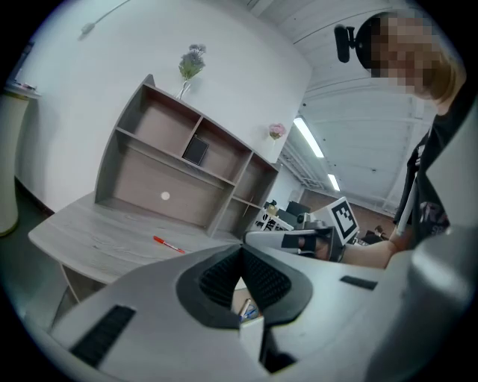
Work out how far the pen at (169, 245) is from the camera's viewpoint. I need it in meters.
Roughly 0.353 m.

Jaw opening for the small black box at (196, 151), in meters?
My estimate is 0.085 m.

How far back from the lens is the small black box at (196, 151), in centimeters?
I'd estimate 45.7 cm.

